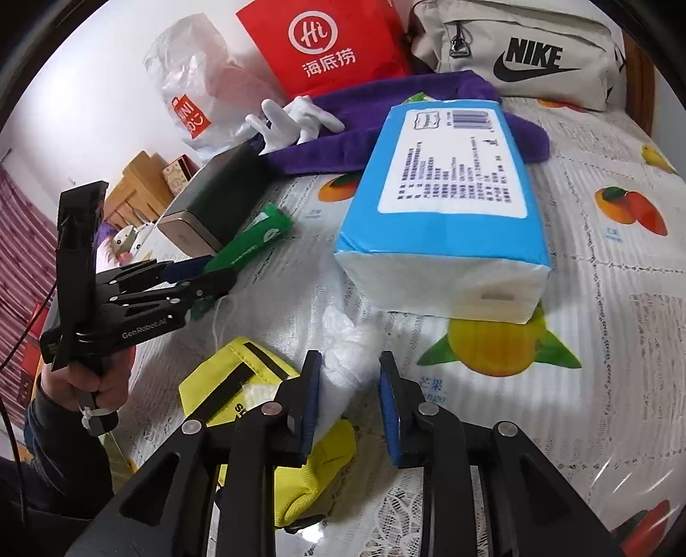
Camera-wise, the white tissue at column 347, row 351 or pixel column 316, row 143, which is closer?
The white tissue at column 347, row 351.
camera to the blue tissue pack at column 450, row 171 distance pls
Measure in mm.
108 mm.
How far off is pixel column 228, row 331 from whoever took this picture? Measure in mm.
186 mm.
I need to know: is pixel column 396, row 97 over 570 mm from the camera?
No.
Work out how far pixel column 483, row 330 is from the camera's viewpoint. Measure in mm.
122 mm.
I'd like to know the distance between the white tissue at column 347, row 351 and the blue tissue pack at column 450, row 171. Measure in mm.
94 mm.
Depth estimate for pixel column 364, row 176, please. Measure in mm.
130 mm.
